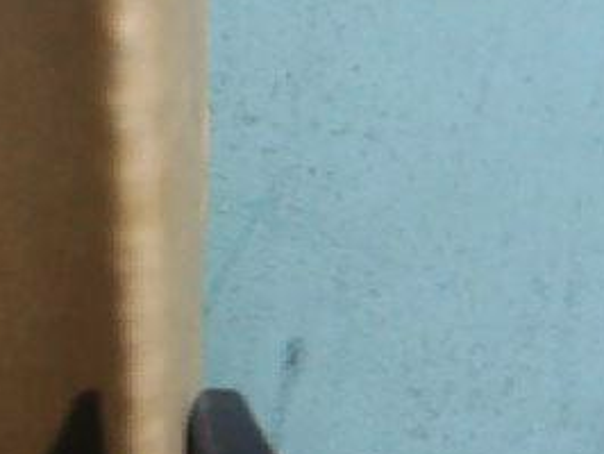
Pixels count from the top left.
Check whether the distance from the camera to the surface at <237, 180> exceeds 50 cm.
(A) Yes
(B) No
B
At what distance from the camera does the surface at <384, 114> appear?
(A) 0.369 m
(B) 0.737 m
A
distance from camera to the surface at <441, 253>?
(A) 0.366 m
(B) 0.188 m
A
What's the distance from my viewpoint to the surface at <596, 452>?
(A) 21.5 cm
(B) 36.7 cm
B
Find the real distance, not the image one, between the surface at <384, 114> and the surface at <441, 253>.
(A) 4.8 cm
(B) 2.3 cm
A
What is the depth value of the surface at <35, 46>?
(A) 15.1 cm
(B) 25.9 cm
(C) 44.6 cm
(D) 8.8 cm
A
